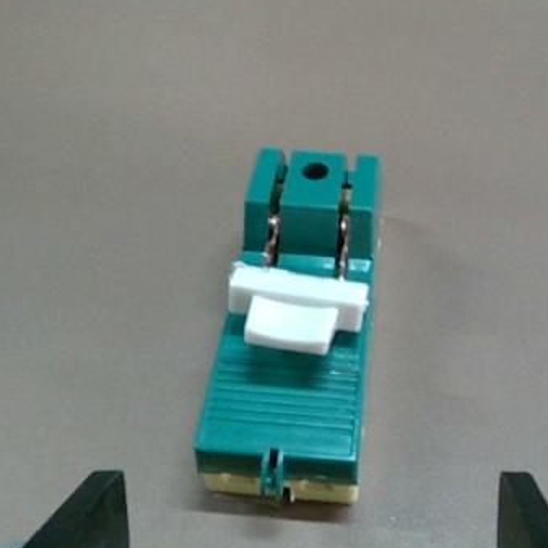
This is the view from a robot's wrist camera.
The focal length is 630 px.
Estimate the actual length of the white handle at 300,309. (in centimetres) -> Roughly 3.7 centimetres at its longest.
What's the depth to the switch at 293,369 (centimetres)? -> Approximately 17.4 centimetres.
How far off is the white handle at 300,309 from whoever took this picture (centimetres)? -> That's 17.0 centimetres.
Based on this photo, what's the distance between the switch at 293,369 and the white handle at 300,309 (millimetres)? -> Somewhere around 18 millimetres.
